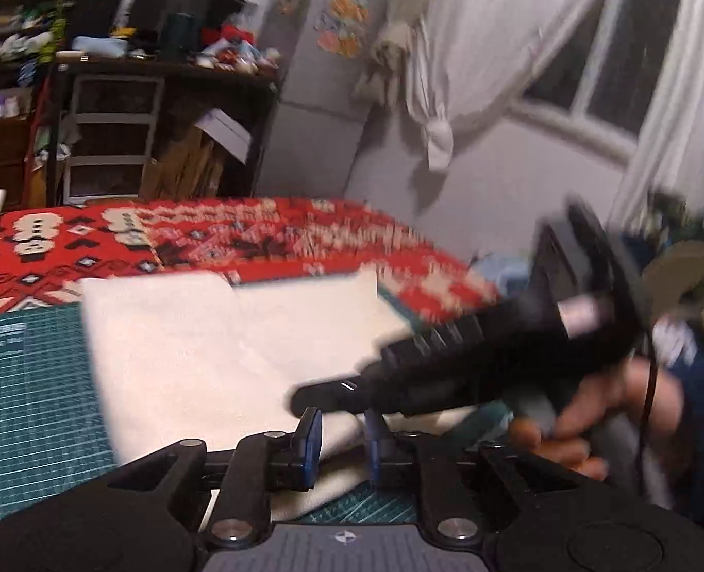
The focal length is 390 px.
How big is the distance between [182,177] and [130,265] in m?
1.429

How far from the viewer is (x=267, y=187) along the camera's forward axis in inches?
69.22

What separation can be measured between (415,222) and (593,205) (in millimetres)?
840

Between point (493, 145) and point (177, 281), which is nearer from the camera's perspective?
point (177, 281)

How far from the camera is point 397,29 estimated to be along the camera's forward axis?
4.750ft

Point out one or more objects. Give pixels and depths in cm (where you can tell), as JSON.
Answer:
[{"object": "green mat", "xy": [32, 397], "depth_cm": 17.8}, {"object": "cream garment", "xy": [223, 350]}]

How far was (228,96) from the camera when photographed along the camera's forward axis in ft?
5.133

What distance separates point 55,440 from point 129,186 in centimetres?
188.9

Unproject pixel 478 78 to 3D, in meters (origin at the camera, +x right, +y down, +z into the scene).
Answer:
(0.501, -0.848, 1.325)

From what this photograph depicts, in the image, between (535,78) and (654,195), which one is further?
(535,78)

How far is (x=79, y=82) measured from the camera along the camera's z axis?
4.101 feet

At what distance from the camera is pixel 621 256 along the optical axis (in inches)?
6.30

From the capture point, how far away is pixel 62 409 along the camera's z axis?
0.182 meters

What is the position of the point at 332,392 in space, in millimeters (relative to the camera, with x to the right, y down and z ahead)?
(-10, 56, 196)

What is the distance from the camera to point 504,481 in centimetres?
7.1

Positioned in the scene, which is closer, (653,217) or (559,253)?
(559,253)

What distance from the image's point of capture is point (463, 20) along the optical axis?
1301 millimetres

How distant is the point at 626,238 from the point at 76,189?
7.239 ft
